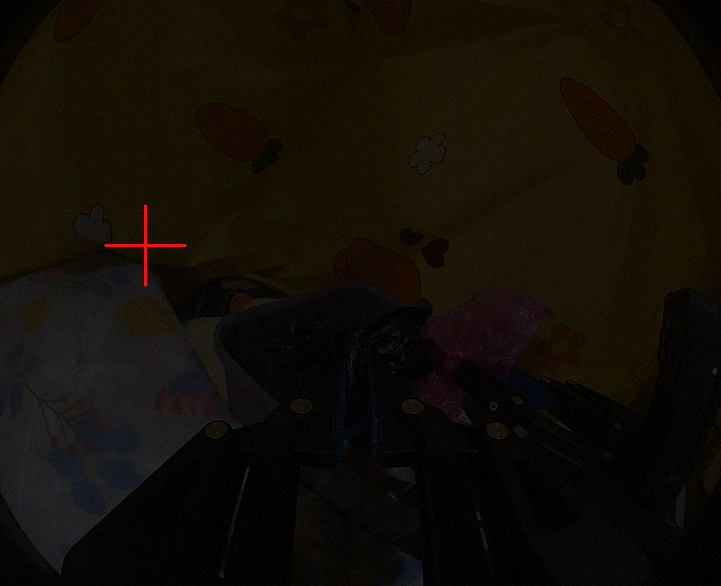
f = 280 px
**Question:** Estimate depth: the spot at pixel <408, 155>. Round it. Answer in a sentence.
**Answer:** The depth of the spot at pixel <408, 155> is 37 cm.

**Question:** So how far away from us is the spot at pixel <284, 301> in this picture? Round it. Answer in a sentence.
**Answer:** The distance from the camera to the spot at pixel <284, 301> is 26 cm.

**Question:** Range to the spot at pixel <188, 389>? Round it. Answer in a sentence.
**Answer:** The range from the camera to the spot at pixel <188, 389> is 20 cm.

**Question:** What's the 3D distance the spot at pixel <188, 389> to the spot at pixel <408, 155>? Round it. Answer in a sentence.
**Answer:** A string stretched from the spot at pixel <188, 389> to the spot at pixel <408, 155> would measure 41 cm.

